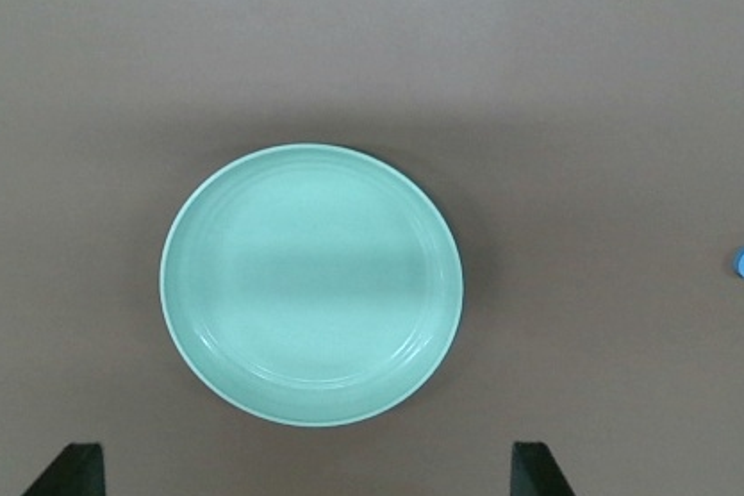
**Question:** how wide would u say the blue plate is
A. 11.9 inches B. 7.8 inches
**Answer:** B

